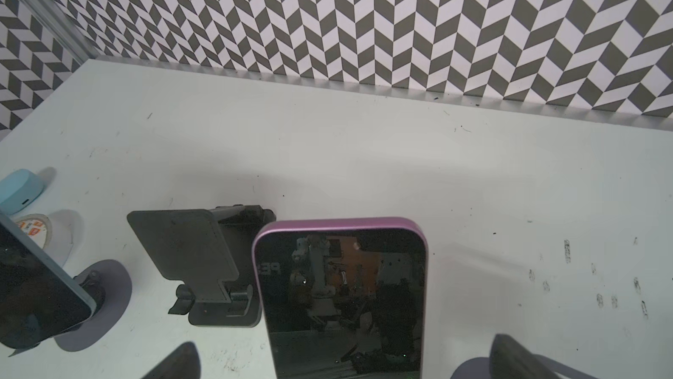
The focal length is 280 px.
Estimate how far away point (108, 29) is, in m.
0.502
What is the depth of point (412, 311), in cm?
11.9
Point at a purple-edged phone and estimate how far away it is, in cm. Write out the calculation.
Location: (340, 271)
Edge pixels: (268, 331), (423, 326)
Apparent span = √((423 - 268)² + (331 - 326)²) = 155 px
True span ≈ 6.7 cm
Depth = focal length · true span / apparent span = 280 · 6.7 / 155 = 12.1 cm
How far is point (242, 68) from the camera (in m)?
0.470
